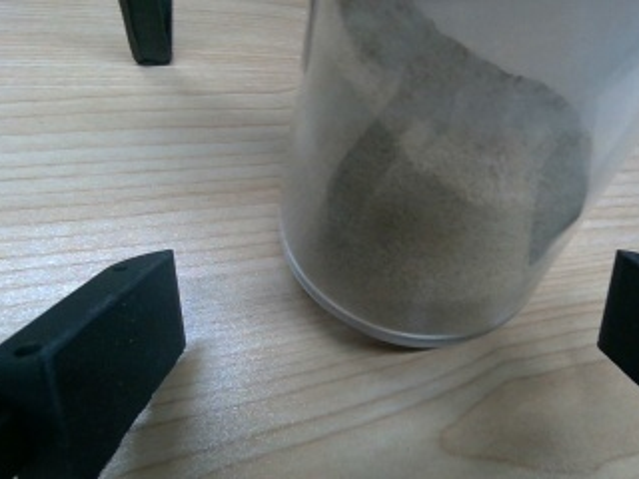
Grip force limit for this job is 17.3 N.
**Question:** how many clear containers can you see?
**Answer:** There is one clear container.

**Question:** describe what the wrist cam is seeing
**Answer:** A clear cylindrical container with something grey-brown in it sits on a light wood-grain surface, with black gripper parts at the edges of the view.

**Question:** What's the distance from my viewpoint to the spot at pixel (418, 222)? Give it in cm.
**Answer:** 7.5 centimeters

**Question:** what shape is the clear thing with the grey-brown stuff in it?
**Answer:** It's roughly cylindrical, with a round base.

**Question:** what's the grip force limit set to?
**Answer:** 17.3 N

